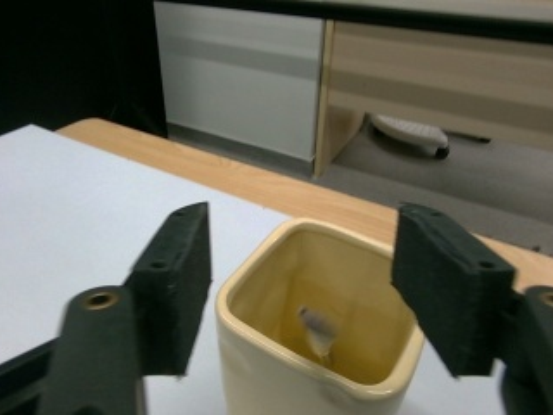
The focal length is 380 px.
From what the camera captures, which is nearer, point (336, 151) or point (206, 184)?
point (206, 184)

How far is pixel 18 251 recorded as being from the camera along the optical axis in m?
0.33

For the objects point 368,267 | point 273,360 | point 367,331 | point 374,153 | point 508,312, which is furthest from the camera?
point 374,153

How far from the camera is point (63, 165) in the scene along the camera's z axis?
0.46m

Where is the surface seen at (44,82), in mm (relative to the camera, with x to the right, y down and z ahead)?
(-780, -421, 1239)

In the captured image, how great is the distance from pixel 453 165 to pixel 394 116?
0.56 meters

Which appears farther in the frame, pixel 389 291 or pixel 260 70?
pixel 260 70

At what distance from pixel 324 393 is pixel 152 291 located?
87mm

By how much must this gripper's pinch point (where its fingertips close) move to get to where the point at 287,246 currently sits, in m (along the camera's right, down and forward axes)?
(-0.001, 0.014, 0.087)

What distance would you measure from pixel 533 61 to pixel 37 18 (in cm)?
148.8

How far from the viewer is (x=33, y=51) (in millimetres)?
1179

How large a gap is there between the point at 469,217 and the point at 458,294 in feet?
4.96

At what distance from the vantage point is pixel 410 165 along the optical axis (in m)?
1.72

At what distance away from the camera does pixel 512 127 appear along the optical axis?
1.18 m

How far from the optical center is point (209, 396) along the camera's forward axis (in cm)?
23.0

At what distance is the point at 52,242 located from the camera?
1.123 ft

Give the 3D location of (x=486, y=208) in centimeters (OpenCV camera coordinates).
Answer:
(81.7, 0.4, 146.7)

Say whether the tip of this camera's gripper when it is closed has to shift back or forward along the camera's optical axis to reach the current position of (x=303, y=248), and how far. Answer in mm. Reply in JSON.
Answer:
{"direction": "forward", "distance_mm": 95}

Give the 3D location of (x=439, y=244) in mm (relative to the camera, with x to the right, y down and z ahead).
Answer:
(35, 8, 81)

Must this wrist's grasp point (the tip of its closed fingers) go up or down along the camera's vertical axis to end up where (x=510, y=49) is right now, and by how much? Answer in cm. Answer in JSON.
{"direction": "up", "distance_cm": 45.5}

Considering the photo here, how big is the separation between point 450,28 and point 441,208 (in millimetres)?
779

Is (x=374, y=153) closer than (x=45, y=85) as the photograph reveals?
No

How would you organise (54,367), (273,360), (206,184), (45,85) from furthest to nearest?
(45,85) → (206,184) → (273,360) → (54,367)

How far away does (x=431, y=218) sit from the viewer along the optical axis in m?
0.09

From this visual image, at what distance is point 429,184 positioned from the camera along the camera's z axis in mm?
1597

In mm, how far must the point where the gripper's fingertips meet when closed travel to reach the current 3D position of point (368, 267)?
93

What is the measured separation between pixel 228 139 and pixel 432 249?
1724 mm
